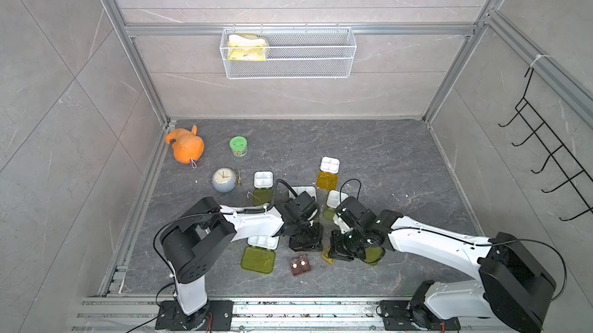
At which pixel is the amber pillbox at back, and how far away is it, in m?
(327, 178), 1.040 m
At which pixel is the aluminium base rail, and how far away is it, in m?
(360, 320), 0.747 m
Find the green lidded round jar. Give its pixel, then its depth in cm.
(238, 144), 107.8 cm
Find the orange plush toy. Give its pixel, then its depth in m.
(188, 146), 1.030 m
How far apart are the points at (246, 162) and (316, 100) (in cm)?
40.8
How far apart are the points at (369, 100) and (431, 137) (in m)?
0.324
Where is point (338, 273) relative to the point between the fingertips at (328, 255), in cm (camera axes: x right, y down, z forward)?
3.1, 5.2, 0.1
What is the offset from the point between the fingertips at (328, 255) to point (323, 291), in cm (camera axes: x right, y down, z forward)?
-2.0, 8.9, -3.0
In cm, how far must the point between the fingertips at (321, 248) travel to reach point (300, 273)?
9.7
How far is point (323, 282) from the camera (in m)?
0.810
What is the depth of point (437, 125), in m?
1.255
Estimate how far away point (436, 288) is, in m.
0.629
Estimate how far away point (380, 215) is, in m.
0.647
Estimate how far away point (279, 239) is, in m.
0.884
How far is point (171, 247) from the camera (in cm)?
48.5
